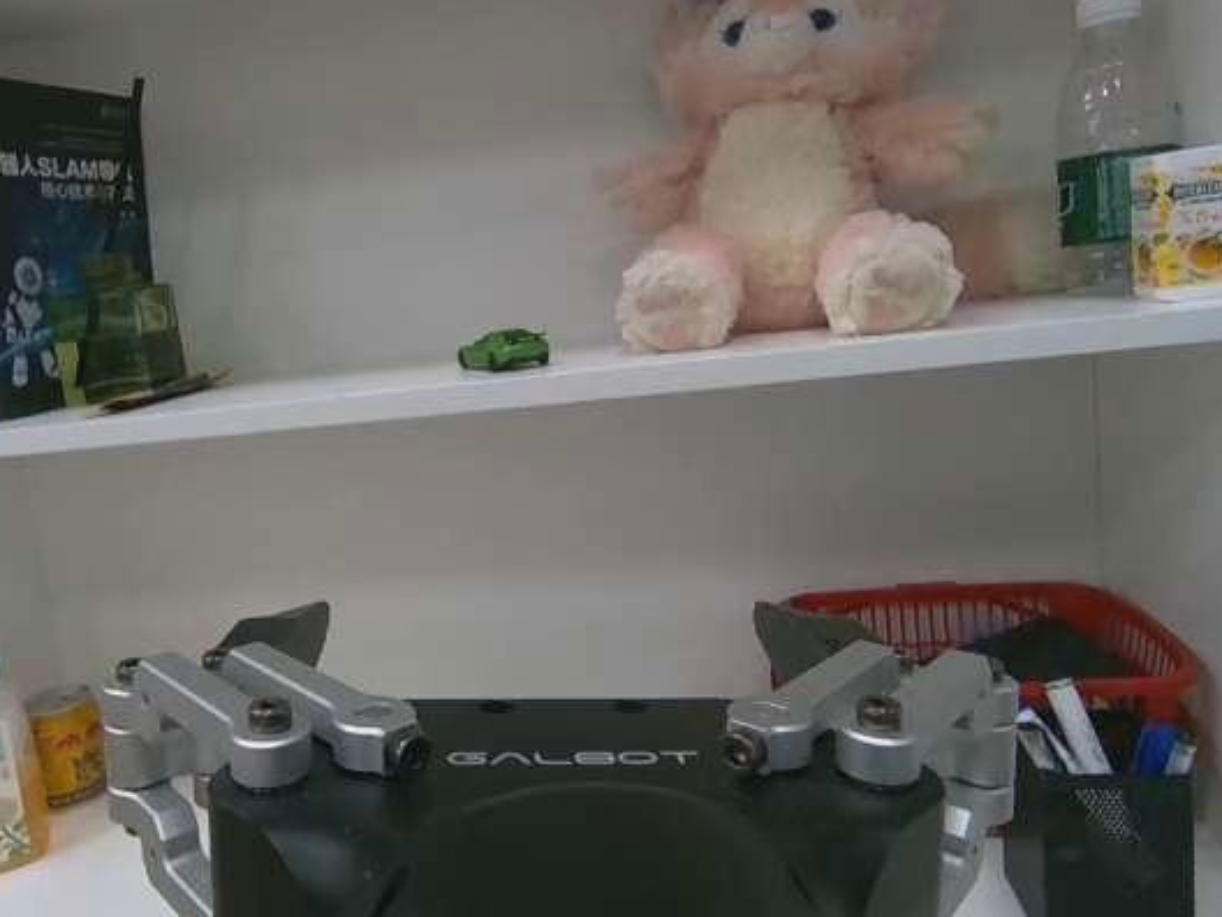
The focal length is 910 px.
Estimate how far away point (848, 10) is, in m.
0.591
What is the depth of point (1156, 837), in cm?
47.4
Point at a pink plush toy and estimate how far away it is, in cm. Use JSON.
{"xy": [788, 56], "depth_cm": 58.7}
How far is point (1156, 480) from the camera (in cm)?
60.7
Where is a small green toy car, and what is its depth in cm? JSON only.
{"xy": [505, 350], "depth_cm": 57.0}
